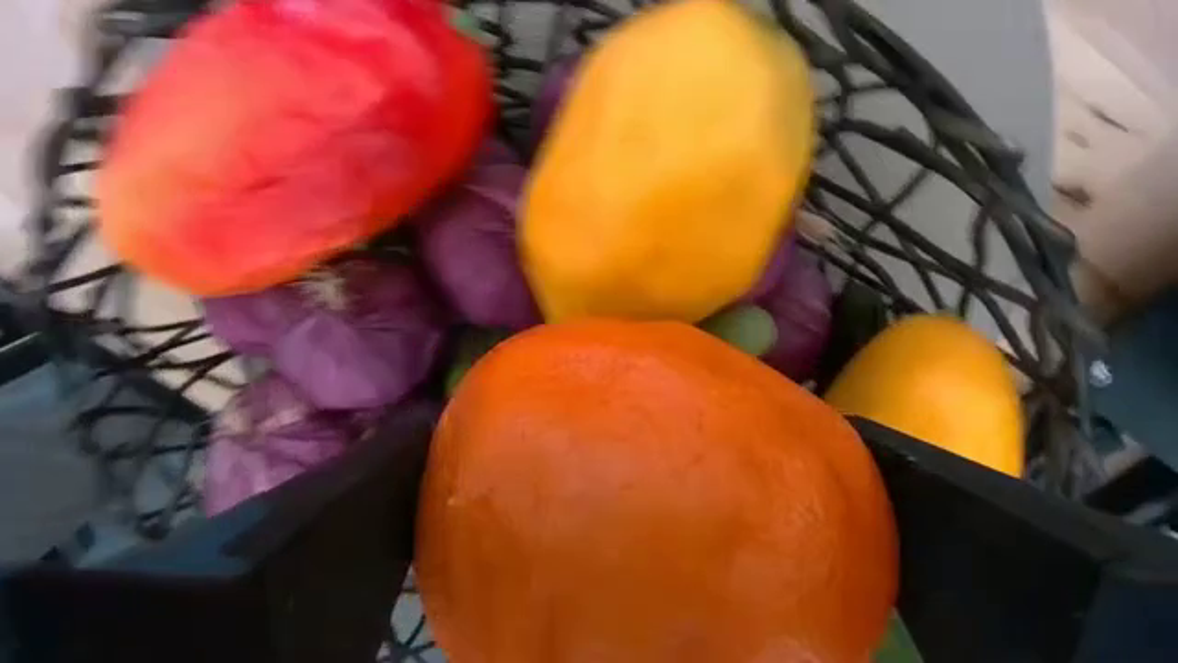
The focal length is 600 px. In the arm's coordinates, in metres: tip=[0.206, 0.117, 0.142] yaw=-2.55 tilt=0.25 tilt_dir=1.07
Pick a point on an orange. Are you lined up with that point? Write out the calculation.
Orange: pixel (656, 488)
Going straight down, the gripper lands at: (641, 438)
Offset right in the image ≈ 0.005 m
Offset up in the image ≈ 0.015 m, after correcting for the viewing angle (in raw pixels, the point is below the landing spot)
Image right, in the arm's axes = (cos(yaw), sin(yaw)) = (cos(-2.55), sin(-2.55)) = (-0.830, -0.558)
Image up, in the arm's axes = (-sin(yaw), cos(yaw)) = (0.558, -0.830)
Move = offset right × image right + offset up × image up = 0.005 × (-0.830, -0.558) + 0.015 × (0.558, -0.830) = (0.004, -0.015) m
Target = tip + move = (0.206, 0.117) + (0.004, -0.015) = (0.210, 0.102) m
Length of the move = √(0.004² + (-0.015)²) = 0.016 m
Lined up (within 0.02 m)? 0.016 < 0.02, so yes
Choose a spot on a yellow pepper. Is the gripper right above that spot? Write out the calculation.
Yellow pepper: pixel (665, 157)
Going straight down, the gripper lands at: (641, 438)
Offset right in the image ≈ -0.001 m
Offset up in the image ≈ 0.045 m
Image right, in the arm's axes = (cos(yaw), sin(yaw)) = (cos(-2.55), sin(-2.55)) = (-0.830, -0.558)
Image up, in the arm's axes = (-sin(yaw), cos(yaw)) = (0.558, -0.830)
Move = offset right × image right + offset up × image up = -0.001 × (-0.830, -0.558) + 0.045 × (0.558, -0.830) = (0.026, -0.037) m
Target = tip + move = (0.206, 0.117) + (0.026, -0.037) = (0.232, 0.080) m
Length of the move = √(0.026² + (-0.037)²) = 0.045 m
Lined up (within 0.02 m)? 0.045 ≥ 0.02, so no
